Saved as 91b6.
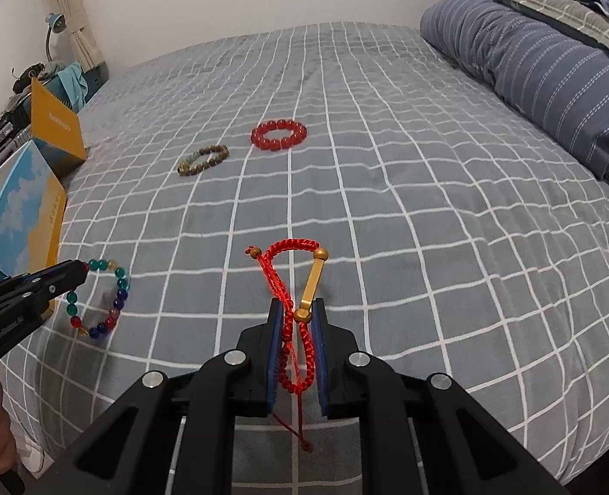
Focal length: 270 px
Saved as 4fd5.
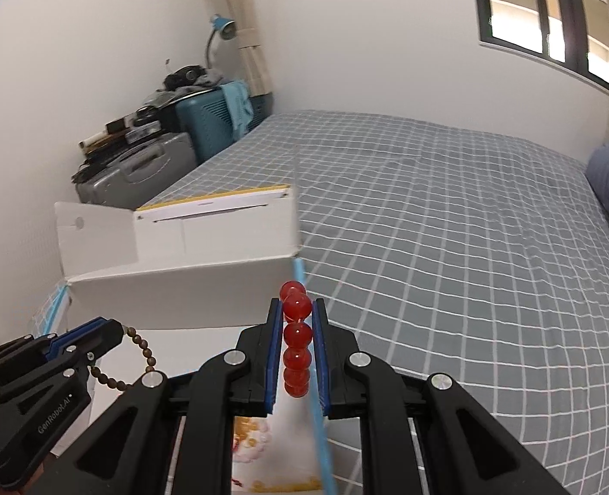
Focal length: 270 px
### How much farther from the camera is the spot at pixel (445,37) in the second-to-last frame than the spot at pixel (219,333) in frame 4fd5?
20.1 centimetres

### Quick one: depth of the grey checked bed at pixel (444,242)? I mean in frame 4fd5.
46.8 centimetres

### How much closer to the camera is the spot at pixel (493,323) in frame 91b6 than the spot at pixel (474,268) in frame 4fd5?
25.9 centimetres

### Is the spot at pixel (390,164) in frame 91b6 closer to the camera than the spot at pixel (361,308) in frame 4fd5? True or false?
true

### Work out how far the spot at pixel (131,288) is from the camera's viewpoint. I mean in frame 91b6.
19.1 centimetres

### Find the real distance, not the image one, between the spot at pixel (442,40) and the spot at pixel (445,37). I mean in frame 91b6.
3.5 centimetres

